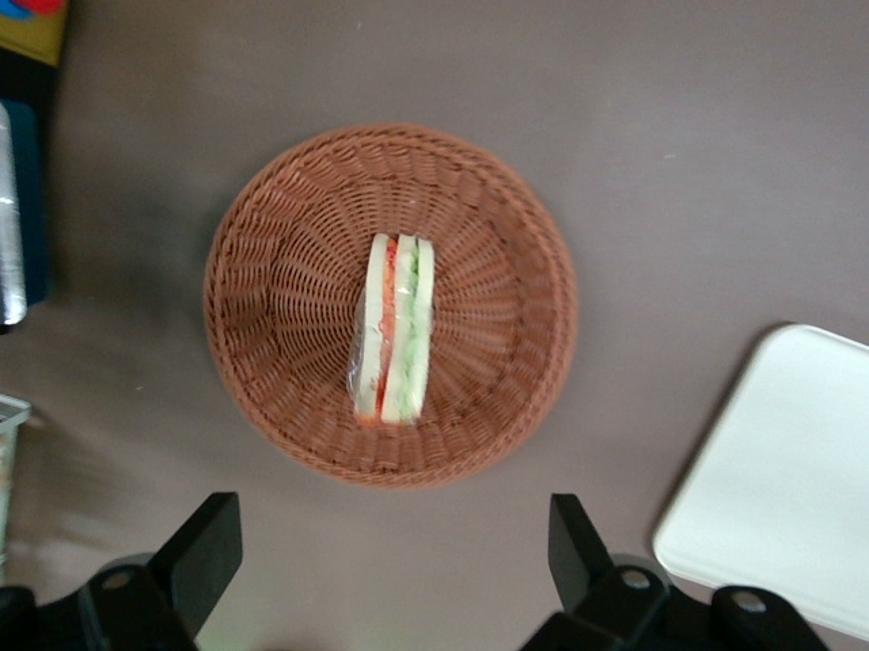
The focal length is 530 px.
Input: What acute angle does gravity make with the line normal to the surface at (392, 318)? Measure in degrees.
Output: 32 deg.
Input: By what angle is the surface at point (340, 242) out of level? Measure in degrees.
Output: 6 deg.
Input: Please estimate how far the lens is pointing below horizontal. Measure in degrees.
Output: 76 deg.
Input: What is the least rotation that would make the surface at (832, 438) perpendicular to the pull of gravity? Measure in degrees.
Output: 1 deg.
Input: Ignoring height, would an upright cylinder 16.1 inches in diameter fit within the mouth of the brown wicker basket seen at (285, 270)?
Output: No.
